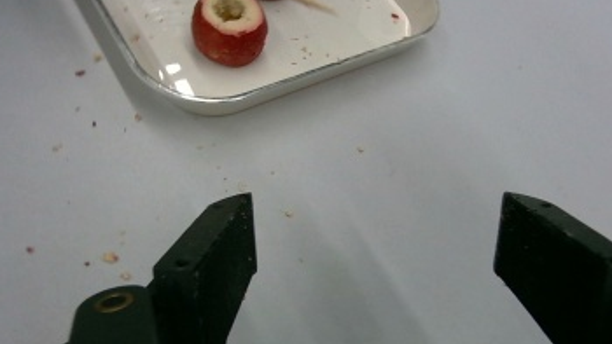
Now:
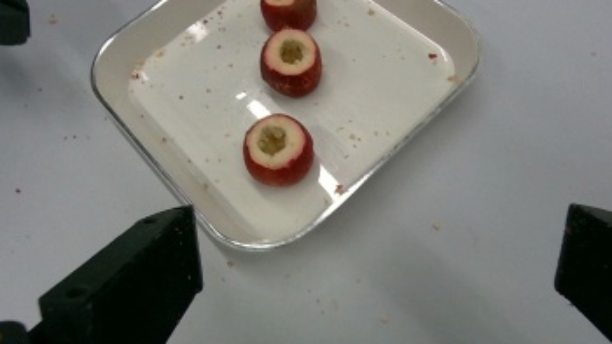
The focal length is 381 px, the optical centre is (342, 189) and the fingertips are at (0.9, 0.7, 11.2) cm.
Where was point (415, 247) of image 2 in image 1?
[335, 160]
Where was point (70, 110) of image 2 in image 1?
out of view
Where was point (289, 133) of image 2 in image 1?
[248, 10]
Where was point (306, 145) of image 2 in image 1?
[262, 26]
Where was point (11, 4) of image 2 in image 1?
out of view
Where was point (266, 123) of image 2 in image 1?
out of view
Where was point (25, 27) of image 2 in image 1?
out of view
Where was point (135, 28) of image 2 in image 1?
out of view
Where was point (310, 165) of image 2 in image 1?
[257, 52]
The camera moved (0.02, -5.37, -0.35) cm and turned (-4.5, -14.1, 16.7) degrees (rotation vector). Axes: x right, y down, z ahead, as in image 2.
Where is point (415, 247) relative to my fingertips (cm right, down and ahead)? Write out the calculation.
Same point in image 1: (335, 160)
Lens distortion: small
With the camera's turn undone = (335, 160) rotated by (4.5, 14.1, -16.7) degrees = (416, 118)
Disparity in y = 118 - 247 = -129 px
Pixels from centre = 118 - 189 = -71 px
Depth = (focal length × move down - pixels from centre × move ahead) / disparity = (381 × (-5.37) - (-71) × (-0.35)) / (-129) = (-2045.97 - 24.85) / (-129) = -2070.82 / (-129) = 16.1 cm
Right of the camera = (x - centre x) × depth / focal length = (415 - 342) × 16.1 / 381 = 3.1 cm
Down from the camera = (y - centre y) × depth / focal length = (247 - 189) × 16.1 / 381 = 2.5 cm
From the fingertips = (right, down, depth) - fingertips = (3.1, 2.5, 16.1) - (0.9, 0.7, 11.2) = (2.2, 1.8, 4.9) cm
Between the fingers? no
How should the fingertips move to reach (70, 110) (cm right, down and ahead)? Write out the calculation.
Same point in image 1: out of view, so can't triangulate
Estimated depth ≈ 20.2 cm
Right of the camera = (x - centre x) × depth / focal length = (70 - 342) × 20.2 / 381 = -14.4 cm
Down from the camera = (y - centre y) × depth / focal length = (110 - 189) × 20.2 / 381 = -4.2 cm
From the fingertips = (right, down, depth) - fingertips = (-14.4, -4.2, 20.2) - (0.9, 0.7, 11.2) = (-15.3, -4.9, 9.0) cm
Between the fingers? no
